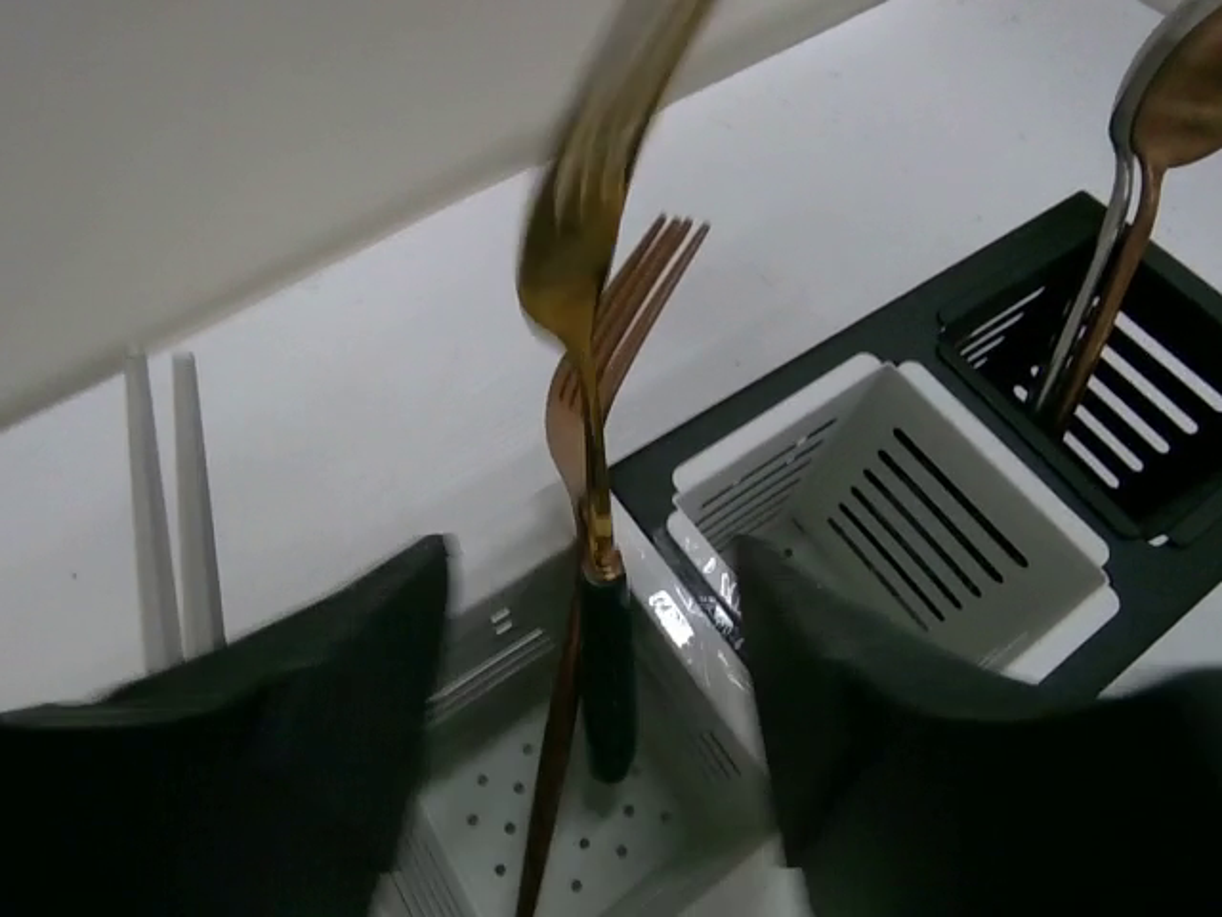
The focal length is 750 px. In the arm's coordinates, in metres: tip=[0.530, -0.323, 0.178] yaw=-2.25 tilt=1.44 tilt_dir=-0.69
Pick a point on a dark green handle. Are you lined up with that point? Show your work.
Dark green handle: pixel (608, 660)
Spot straight below the gripper: (586, 569)
Offset right in the image: about 0.006 m
Offset up in the image: about -0.012 m
Image right, in the arm's axes = (cos(yaw), sin(yaw)) = (cos(-2.25), sin(-2.25)) = (-0.628, -0.778)
Image up, in the arm's axes = (-sin(yaw), cos(yaw)) = (0.778, -0.628)
Move = offset right * image right + offset up * image up = 0.006 * (-0.628, -0.778) + (-0.012) * (0.778, -0.628) = (-0.013, 0.003) m
Target = tip + move = (0.530, -0.323) + (-0.013, 0.003) = (0.517, -0.320) m
Distance to move = sqrt((-0.013)^2 + 0.003^2) = 0.013 m
Lined up (within 0.02 m)? 0.013 < 0.02, so yes
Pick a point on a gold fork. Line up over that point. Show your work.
Gold fork: pixel (625, 316)
Spot straight below the gripper: (586, 569)
Offset right in the image: about 0.007 m
Offset up in the image: about 0.041 m
Image right, in the arm's axes = (cos(yaw), sin(yaw)) = (cos(-2.25), sin(-2.25)) = (-0.628, -0.778)
Image up, in the arm's axes = (-sin(yaw), cos(yaw)) = (0.778, -0.628)
Move = offset right * image right + offset up * image up = 0.007 * (-0.628, -0.778) + 0.041 * (0.778, -0.628) = (0.028, -0.031) m
Target = tip + move = (0.530, -0.323) + (0.028, -0.031) = (0.558, -0.354) m
Distance to move = sqrt(0.028^2 + (-0.031)^2) = 0.042 m
Lined up already (within 0.02 m)? 0.042 >= 0.02, so no
